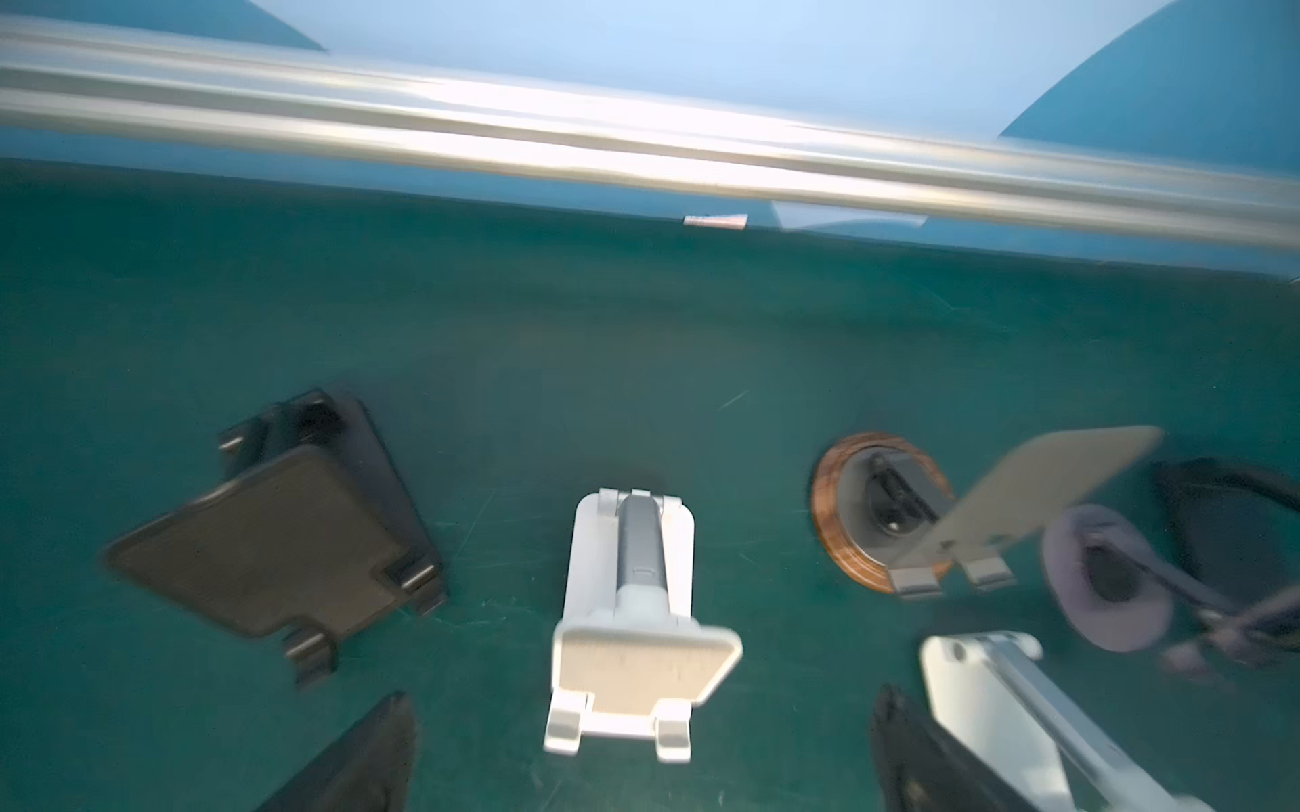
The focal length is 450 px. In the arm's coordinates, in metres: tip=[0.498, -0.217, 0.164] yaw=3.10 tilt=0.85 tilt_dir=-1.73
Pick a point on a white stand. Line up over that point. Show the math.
White stand: at (638, 664)
Where the gripper would land: (608, 683)
Gap right in the image ≈ 0.010 m
Gap up in the image ≈ 0.006 m
Image right, in the arm's axes = (cos(yaw), sin(yaw)) = (cos(3.10), sin(3.10)) = (-0.999, 0.042)
Image up, in the arm's axes = (-sin(yaw), cos(yaw)) = (-0.042, -0.999)
Move = gap right × image right + gap up × image up = 0.010 × (-0.999, 0.042) + 0.006 × (-0.042, -0.999) = (-0.010, -0.006) m
Target = tip + move = (0.498, -0.217) + (-0.010, -0.006) = (0.488, -0.223) m
Distance to move = √((-0.010)² + (-0.006)²) = 0.012 m
Already lined up (within 0.02 m)? 0.012 < 0.02, so yes
